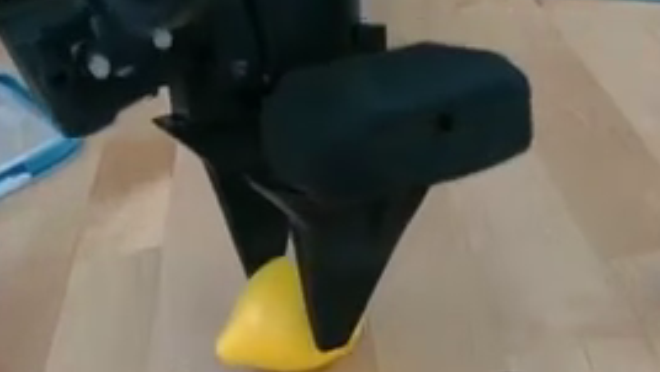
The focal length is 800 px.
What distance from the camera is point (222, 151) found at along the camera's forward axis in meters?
0.290

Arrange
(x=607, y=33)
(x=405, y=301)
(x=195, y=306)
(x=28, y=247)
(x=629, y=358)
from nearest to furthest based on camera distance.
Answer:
(x=629, y=358) → (x=405, y=301) → (x=195, y=306) → (x=28, y=247) → (x=607, y=33)

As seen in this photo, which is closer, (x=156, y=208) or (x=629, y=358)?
(x=629, y=358)

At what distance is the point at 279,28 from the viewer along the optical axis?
0.242 metres

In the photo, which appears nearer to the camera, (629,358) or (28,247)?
(629,358)

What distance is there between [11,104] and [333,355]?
35.4 centimetres

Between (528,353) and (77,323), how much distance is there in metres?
0.194

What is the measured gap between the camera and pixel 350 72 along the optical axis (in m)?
0.203

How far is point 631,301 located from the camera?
298 millimetres

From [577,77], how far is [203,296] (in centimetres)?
23.7

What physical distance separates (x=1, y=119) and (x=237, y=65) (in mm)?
347

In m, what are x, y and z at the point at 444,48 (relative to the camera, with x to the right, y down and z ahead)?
(0.030, -0.035, 0.215)

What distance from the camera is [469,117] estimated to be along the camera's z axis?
0.659 ft

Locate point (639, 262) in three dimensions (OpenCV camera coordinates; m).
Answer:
(0.121, 0.030, 0.315)

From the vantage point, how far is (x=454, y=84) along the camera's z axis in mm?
199

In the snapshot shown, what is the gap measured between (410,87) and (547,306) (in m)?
0.142

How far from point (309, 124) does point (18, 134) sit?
369 millimetres

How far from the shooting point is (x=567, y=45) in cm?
47.5

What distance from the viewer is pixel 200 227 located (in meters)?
0.393

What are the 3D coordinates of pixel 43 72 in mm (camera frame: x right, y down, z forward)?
(-78, -30, 216)

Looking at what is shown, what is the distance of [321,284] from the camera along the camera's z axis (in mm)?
257

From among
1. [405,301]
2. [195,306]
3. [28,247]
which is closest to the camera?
[405,301]
